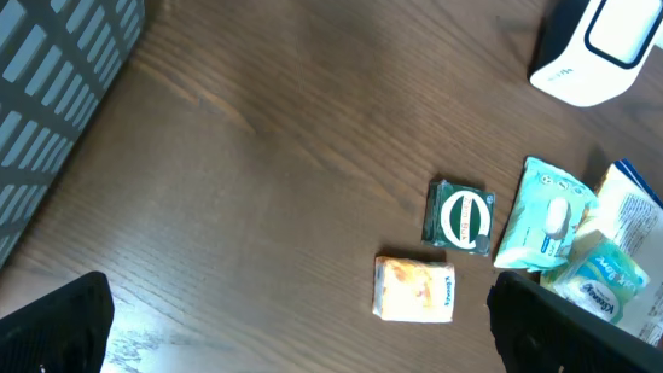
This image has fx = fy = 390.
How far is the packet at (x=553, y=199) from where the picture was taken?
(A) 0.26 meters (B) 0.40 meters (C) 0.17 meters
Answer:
(B) 0.40 meters
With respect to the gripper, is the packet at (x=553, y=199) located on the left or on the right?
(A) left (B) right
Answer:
(B) right
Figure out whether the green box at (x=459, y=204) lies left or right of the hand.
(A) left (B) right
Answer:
(B) right
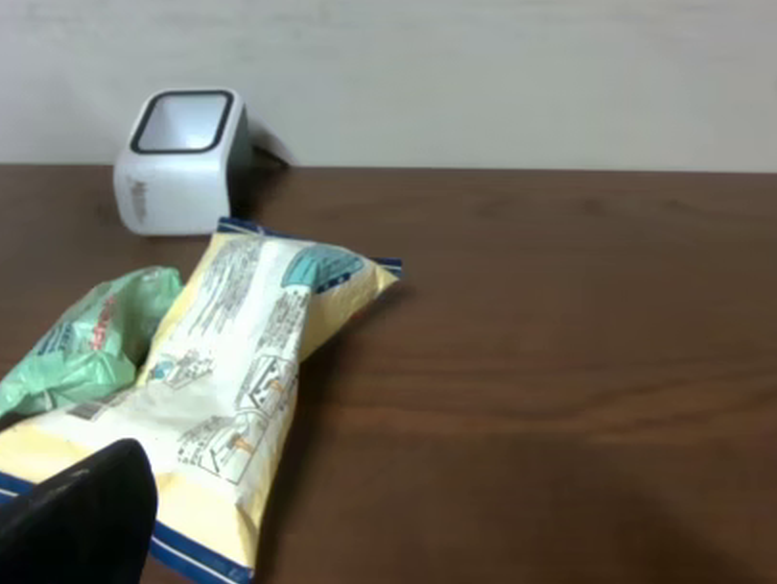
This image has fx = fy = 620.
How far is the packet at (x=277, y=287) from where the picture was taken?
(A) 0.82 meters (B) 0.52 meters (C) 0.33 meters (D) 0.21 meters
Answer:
(C) 0.33 meters
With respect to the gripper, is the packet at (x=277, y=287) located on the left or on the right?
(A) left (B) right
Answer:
(A) left
